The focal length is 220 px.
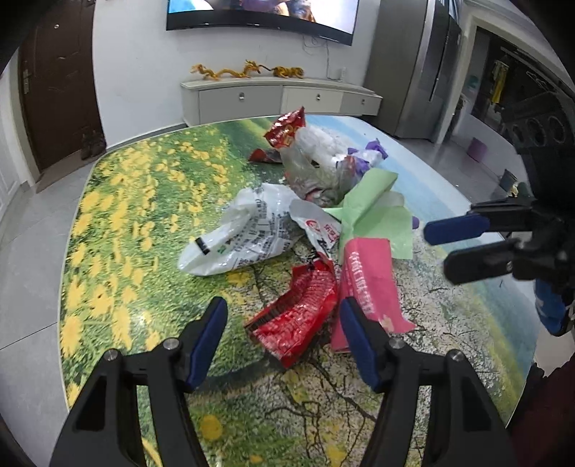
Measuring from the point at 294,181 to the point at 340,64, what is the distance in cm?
213.3

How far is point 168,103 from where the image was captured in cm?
113.5

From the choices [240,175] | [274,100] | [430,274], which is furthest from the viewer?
[274,100]

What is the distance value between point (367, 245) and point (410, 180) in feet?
0.75

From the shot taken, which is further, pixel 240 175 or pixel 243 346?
pixel 240 175

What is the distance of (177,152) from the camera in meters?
0.27

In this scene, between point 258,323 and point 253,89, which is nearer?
point 258,323

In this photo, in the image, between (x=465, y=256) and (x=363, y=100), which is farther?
(x=363, y=100)

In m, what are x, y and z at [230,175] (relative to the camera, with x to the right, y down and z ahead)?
(-0.062, -0.076, 0.240)

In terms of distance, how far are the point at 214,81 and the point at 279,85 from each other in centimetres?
43.3

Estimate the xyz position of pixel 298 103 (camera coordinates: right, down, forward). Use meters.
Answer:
(0.105, -1.016, 1.397)

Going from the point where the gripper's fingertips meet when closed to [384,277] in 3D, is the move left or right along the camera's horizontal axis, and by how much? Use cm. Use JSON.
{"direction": "right", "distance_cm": 6.4}

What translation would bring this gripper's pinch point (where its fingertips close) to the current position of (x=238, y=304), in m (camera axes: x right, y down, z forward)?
(-0.031, 0.008, 0.013)

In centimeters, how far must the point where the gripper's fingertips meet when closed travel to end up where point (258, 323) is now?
2.1

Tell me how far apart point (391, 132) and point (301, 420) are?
2394 mm

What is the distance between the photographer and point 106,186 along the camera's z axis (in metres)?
0.21

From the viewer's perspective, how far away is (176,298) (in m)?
0.14

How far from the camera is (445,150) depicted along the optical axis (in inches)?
84.91

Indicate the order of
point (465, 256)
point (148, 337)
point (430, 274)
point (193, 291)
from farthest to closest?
point (430, 274) → point (193, 291) → point (148, 337) → point (465, 256)

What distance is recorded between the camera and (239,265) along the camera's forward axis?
0.480ft

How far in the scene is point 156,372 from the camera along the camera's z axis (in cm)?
5.6

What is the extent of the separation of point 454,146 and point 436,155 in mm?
1483

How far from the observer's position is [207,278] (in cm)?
15.4

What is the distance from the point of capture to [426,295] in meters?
0.16

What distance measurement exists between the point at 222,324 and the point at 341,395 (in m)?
0.08

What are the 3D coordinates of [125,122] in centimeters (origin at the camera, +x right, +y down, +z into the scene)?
(-108.2, -81.1, 104.2)

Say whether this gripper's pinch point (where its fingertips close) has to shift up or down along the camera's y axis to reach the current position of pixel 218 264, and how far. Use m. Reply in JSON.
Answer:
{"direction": "up", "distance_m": 0.019}
